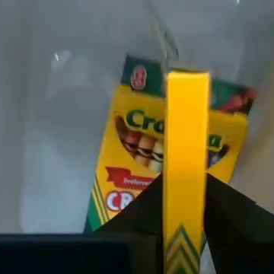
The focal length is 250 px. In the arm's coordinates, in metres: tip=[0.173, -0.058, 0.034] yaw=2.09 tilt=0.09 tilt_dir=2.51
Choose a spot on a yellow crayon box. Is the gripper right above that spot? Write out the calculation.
Yellow crayon box: at (188, 164)
Spot straight below the gripper: (185, 182)
Error right in the picture ≈ -0.007 m
Error up in the picture ≈ 0.025 m
Picture right, in the arm's axes = (cos(yaw), sin(yaw)) = (cos(2.09), sin(2.09)) = (-0.496, 0.868)
Picture up, in the arm's axes = (-sin(yaw), cos(yaw)) = (-0.868, -0.496)
Move = error right × picture right + error up × picture up = -0.007 × (-0.496, 0.868) + 0.025 × (-0.868, -0.496) = (-0.018, -0.018) m
Goal = tip + move = (0.173, -0.058) + (-0.018, -0.018) = (0.155, -0.076) m
Distance to move = √((-0.018)² + (-0.018)²) = 0.025 m
Lined up (within 0.02 m)? 0.025 ≥ 0.02, so no
